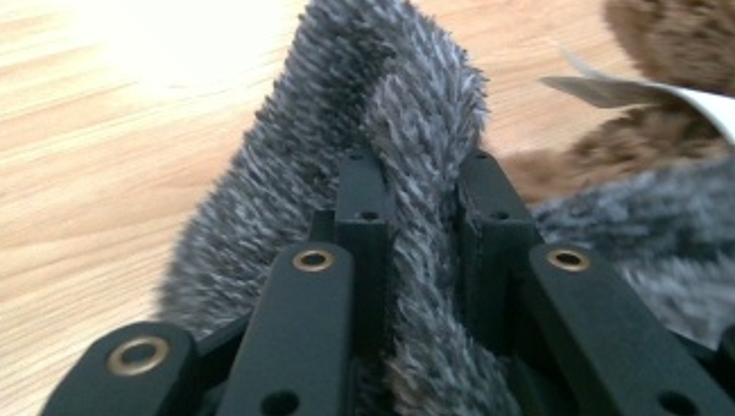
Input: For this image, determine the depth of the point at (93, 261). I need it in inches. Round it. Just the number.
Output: 8
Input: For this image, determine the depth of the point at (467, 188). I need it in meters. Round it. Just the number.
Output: 0.09
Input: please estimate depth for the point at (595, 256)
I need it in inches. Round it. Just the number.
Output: 3
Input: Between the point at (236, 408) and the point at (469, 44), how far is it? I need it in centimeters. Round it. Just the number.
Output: 28
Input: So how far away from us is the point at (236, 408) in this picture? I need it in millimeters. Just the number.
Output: 51
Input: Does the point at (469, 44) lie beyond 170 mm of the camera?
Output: yes
